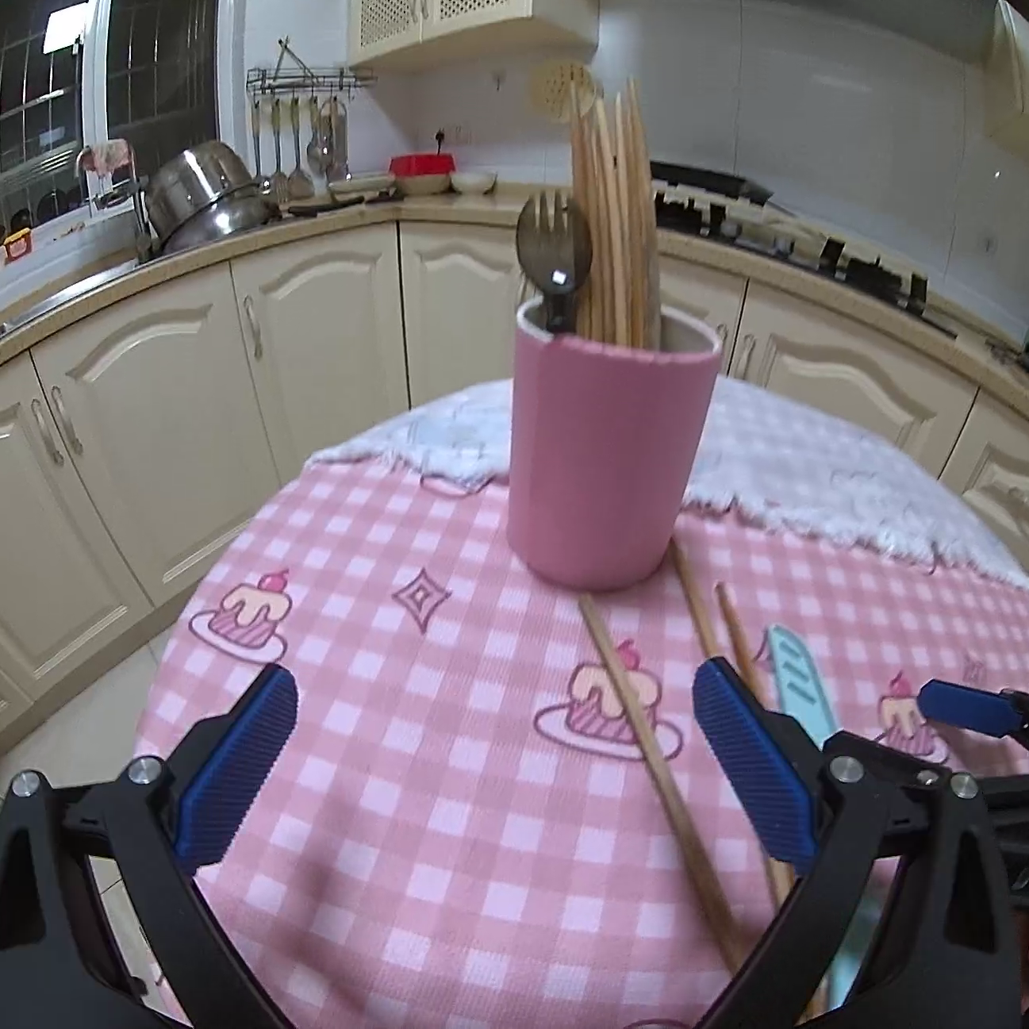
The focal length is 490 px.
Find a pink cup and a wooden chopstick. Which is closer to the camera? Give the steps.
Pink cup: pixel (605, 421), depth ≈ 15.8 cm
Wooden chopstick: pixel (697, 865), depth ≈ 12.0 cm
Comparison: 12.0 < 15.8
Answer: wooden chopstick
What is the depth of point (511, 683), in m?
0.18
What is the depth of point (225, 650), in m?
0.18
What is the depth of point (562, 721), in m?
0.17
